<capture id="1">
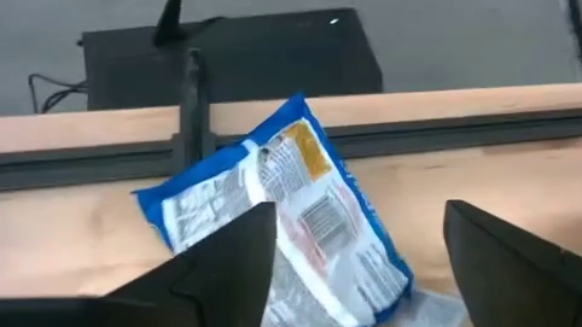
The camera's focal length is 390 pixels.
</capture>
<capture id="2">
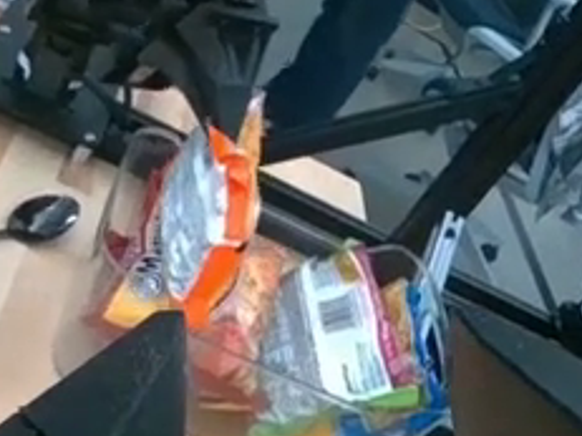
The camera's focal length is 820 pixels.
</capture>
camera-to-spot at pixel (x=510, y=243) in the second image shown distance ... 319.3 centimetres.
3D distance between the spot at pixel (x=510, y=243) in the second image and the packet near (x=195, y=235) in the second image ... 286.6 centimetres.
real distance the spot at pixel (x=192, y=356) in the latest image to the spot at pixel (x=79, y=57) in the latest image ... 29.7 centimetres.
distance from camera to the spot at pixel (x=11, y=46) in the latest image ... 70.1 centimetres.
